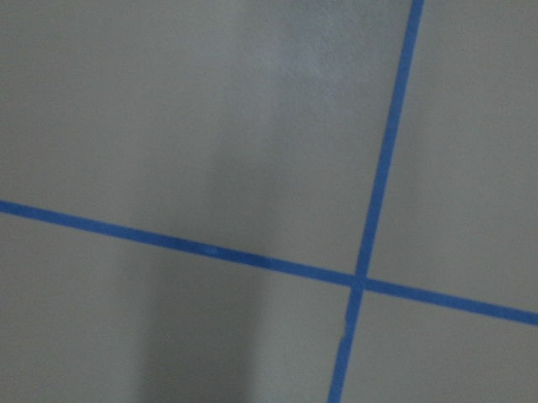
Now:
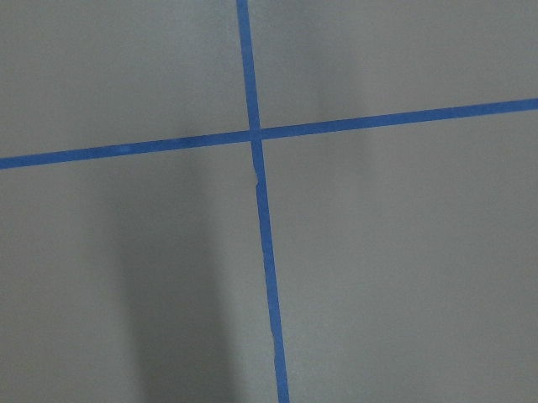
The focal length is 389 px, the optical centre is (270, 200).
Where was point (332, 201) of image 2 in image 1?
[420, 382]
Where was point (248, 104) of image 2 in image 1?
[361, 245]
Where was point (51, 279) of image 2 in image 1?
[84, 365]
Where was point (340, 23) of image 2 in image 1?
[487, 191]
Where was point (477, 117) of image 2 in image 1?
out of view
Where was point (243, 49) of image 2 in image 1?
[374, 184]
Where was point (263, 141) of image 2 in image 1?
[365, 291]
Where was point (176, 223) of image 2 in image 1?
[241, 350]
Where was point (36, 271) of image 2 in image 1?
[71, 351]
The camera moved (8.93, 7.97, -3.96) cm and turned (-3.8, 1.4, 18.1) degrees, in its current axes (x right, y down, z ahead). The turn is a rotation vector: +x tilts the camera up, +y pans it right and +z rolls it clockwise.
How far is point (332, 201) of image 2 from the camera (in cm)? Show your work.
Match in image 1: (420, 382)
Lens distortion: small
With the camera's turn undone = (420, 382) rotated by (3.8, -1.4, -18.1) degrees = (449, 299)
Disparity in x = 449 - 332 = 117 px
Pixels from centre = 449 - 270 = 179 px
Depth = (focal length * move right - pixels from centre * move ahead) / disparity = (389 * 8.93 - 179 * (-3.96)) / 117 = (3473.77 - (-708.84)) / 117 = 4182.61 / 117 = 35.7 cm
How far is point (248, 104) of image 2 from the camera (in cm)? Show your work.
Match in image 1: (361, 245)
Lens distortion: small
With the camera's turn undone = (361, 245) rotated by (3.8, -1.4, -18.1) degrees = (356, 191)
Disparity in x = 356 - 248 = 108 px
Pixels from centre = 356 - 270 = 86 px
Depth = (focal length * move right - pixels from centre * move ahead) / disparity = (389 * 8.93 - 86 * (-3.96)) / 108 = (3473.77 - (-340.56)) / 108 = 3814.33 / 108 = 35.3 cm
